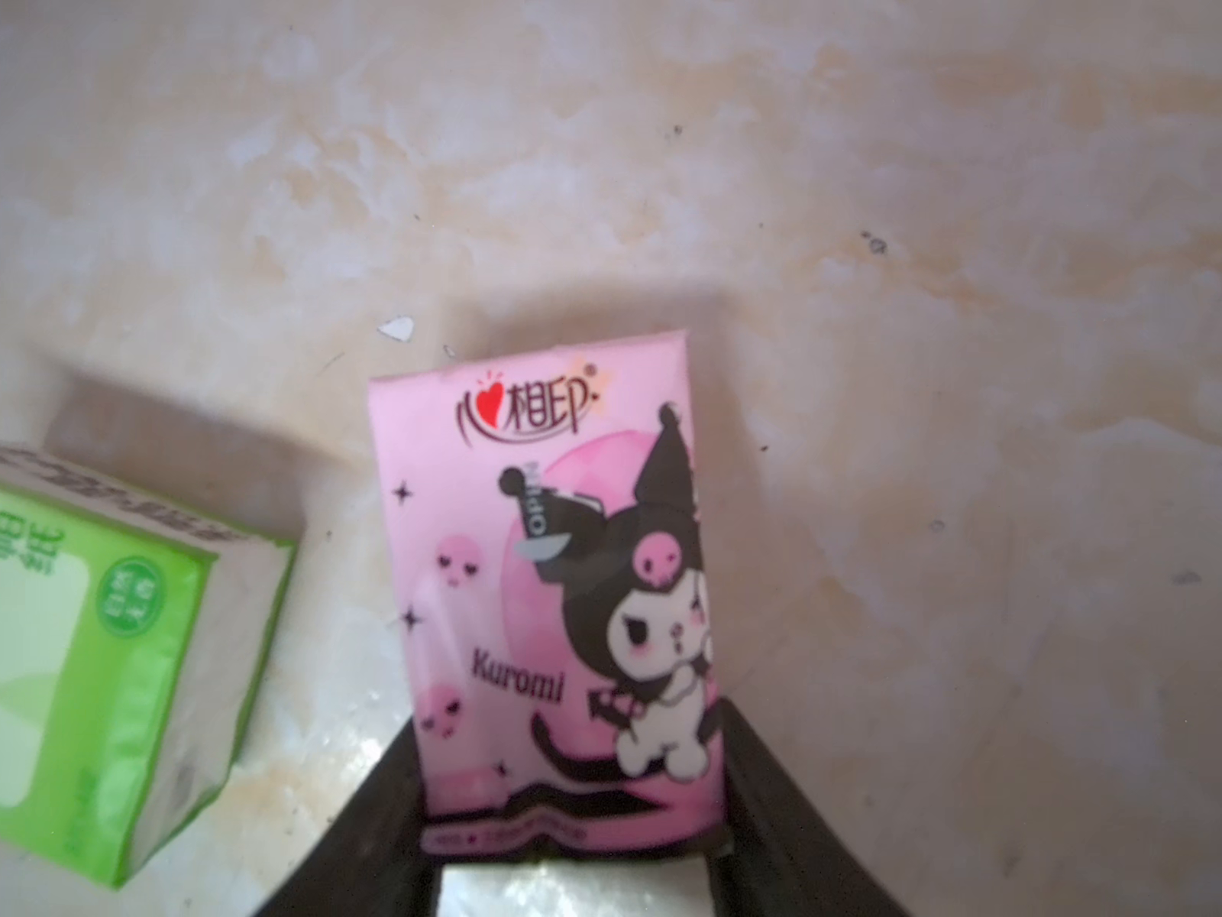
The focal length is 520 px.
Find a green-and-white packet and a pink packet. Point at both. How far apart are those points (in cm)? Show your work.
Green-and-white packet: at (13, 658), depth ~ 8.5 cm
Pink packet: at (545, 595), depth ~ 7.1 cm
Offset in the image plane ~ 9.0 cm
Depth offset = 8.5 - 7.1 = 1.4 cm
Total distance = sqrt(offset in the image plane**2 + depth offset**2) = sqrt(9.0**2 + 1.4**2) = 9.1 cm
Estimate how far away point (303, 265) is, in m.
0.115
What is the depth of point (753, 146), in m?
0.103
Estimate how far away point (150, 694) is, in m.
0.082
